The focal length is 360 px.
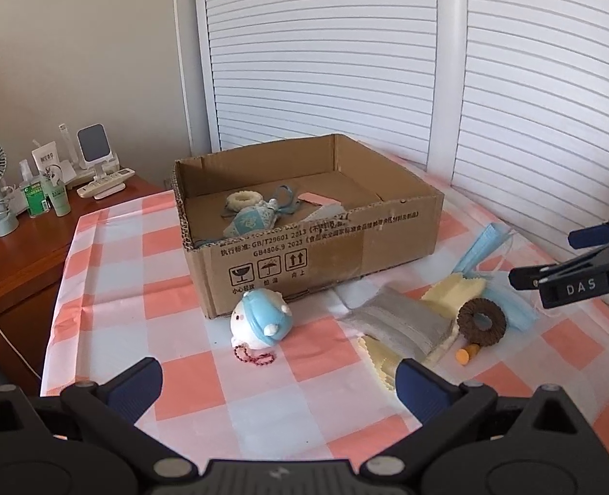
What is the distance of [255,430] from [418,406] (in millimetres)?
155

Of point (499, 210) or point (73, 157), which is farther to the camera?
point (73, 157)

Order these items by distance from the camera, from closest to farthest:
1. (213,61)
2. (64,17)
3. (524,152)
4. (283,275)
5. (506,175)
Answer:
(283,275), (524,152), (506,175), (64,17), (213,61)

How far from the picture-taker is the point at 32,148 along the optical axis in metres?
0.718

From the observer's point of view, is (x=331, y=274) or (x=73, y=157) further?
(x=73, y=157)

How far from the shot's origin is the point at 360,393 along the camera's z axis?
0.817ft

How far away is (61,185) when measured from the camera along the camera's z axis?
1.978 feet

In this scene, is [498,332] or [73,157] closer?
[498,332]

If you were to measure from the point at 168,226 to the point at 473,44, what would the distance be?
52.3 centimetres

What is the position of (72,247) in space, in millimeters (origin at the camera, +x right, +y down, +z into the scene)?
(-326, -6, 435)

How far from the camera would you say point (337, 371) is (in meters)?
0.268

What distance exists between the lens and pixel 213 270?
0.282m

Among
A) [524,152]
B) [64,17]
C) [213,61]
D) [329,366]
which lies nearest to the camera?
[329,366]

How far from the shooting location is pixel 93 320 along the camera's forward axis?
306 mm

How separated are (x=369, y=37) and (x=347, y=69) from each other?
0.292ft

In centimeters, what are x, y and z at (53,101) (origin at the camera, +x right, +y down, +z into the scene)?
(-63.9, -39.7, 71.7)

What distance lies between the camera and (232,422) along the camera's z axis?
0.230 m

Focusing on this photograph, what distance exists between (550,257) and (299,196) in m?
0.341

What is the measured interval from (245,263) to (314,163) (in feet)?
0.986

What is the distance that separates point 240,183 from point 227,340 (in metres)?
0.281

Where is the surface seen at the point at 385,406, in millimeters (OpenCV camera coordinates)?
(60, 113, 237)

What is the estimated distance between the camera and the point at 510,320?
291mm

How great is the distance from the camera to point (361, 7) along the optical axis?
1.884 feet
